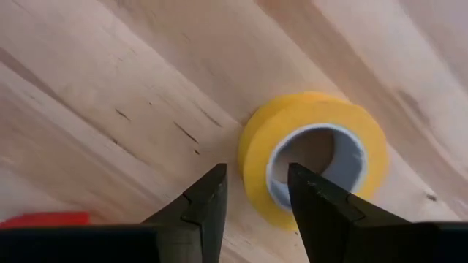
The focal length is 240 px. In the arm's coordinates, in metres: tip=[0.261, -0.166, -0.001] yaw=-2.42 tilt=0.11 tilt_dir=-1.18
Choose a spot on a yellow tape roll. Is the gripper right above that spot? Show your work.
Yellow tape roll: pixel (296, 113)
Going straight down, the gripper lands at: (261, 172)
Error right in the image ≈ 0.012 m
Error up in the image ≈ 0.029 m
Image right, in the arm's axes = (cos(yaw), sin(yaw)) = (cos(-2.42), sin(-2.42)) = (-0.751, -0.661)
Image up, in the arm's axes = (-sin(yaw), cos(yaw)) = (0.661, -0.751)
Move = error right × image right + error up × image up = 0.012 × (-0.751, -0.661) + 0.029 × (0.661, -0.751) = (0.010, -0.030) m
Goal = tip + move = (0.261, -0.166) + (0.010, -0.030) = (0.271, -0.196) m
Length of the move = √(0.010² + (-0.030)²) = 0.032 m
Lined up (within 0.02 m)? 0.032 ≥ 0.02, so no
